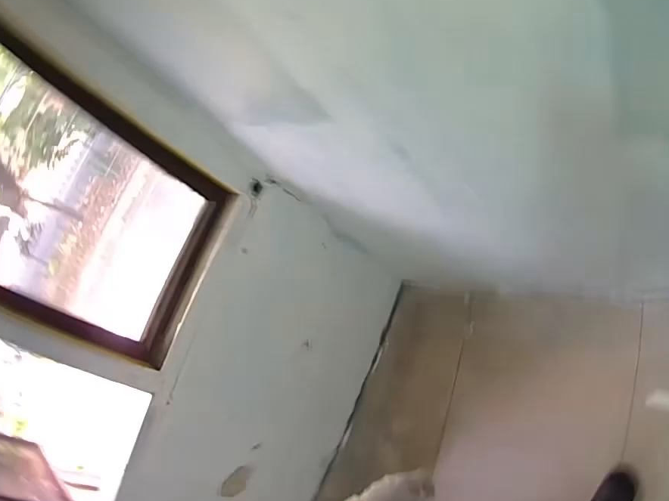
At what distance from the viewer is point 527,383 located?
1444mm

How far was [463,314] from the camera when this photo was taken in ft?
5.263

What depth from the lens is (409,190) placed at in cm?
109.0

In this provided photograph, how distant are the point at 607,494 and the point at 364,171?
3.650 feet

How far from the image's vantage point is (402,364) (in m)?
1.660

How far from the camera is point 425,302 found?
1.713 meters

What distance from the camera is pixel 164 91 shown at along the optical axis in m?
0.944

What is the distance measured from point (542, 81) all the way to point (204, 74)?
637 mm

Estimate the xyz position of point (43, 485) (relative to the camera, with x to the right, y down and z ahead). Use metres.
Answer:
(-0.992, 0.813, 1.200)

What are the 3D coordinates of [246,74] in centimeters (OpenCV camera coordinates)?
(-16.8, -32.6, 81.8)

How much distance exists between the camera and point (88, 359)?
0.925 meters

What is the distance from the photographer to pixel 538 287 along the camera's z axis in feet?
4.475

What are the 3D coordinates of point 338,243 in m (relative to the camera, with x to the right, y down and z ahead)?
(0.012, -0.022, 1.451)

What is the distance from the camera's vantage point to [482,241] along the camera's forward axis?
3.998ft
